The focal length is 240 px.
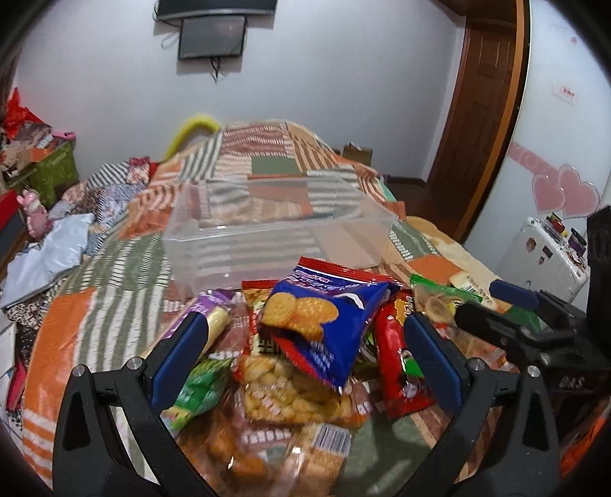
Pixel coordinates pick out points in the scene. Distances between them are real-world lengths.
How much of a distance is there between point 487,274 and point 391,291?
12.18 inches

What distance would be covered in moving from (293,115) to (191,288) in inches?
60.85

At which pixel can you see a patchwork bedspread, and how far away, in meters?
(115, 291), 0.206 meters

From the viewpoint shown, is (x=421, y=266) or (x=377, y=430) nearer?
(x=377, y=430)

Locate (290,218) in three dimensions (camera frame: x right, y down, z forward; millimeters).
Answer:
(-27, -49, 397)

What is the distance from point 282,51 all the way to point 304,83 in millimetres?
283

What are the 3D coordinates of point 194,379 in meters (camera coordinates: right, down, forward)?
(-0.074, 0.087, 0.124)

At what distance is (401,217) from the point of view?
1.457 ft

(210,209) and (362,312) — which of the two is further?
(210,209)

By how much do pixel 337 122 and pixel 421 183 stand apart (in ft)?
3.887

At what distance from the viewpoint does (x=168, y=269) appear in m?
0.255

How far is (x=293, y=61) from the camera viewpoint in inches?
46.03

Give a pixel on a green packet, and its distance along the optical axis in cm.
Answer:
(199, 390), 12.1 cm

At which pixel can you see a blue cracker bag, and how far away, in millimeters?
[325, 321], 118 millimeters

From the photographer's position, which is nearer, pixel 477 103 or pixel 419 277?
pixel 419 277

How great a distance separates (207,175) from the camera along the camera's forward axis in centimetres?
45.1

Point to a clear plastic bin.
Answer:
[275,229]

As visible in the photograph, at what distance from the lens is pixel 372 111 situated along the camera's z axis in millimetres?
1582

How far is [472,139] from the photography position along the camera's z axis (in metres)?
1.478

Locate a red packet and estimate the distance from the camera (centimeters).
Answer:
(397, 344), 15.0 centimeters

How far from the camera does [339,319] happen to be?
12.1cm

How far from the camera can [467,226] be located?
1.169m
